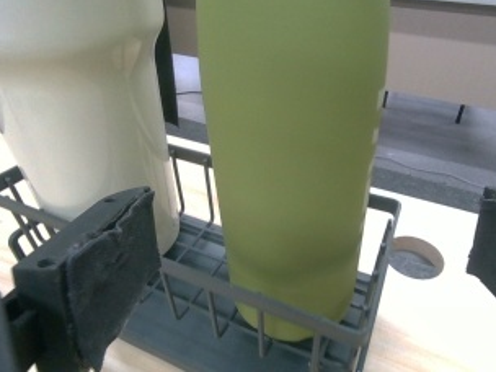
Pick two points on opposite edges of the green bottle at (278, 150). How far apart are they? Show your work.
Actual span: about 6.1 cm
Edge pixels: (212, 150), (372, 150)
Span in the image = 372 - 212 = 160 px
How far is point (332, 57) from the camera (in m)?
0.105
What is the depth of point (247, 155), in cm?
12.7
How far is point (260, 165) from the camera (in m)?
0.127
